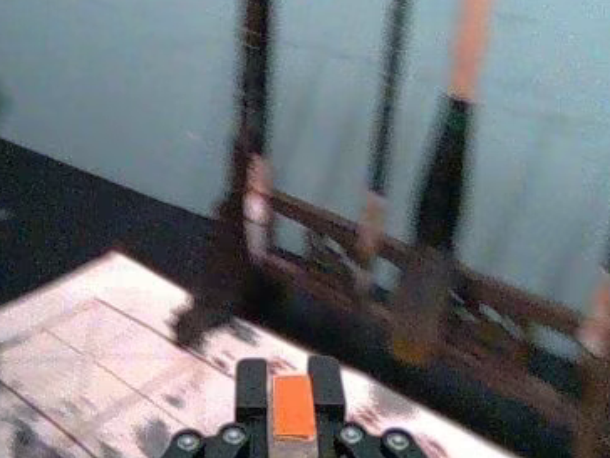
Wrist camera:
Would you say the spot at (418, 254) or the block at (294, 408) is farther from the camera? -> The spot at (418, 254).
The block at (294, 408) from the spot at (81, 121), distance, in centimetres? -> 60.7 cm
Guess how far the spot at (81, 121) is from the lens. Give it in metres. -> It's 0.682 m away.
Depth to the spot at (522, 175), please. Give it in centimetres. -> The camera is 44.6 cm from the spot at (522, 175).
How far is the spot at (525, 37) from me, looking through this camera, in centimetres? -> It's roughly 41.6 cm from the lens.
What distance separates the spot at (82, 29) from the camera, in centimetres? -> Its depth is about 63.7 cm.
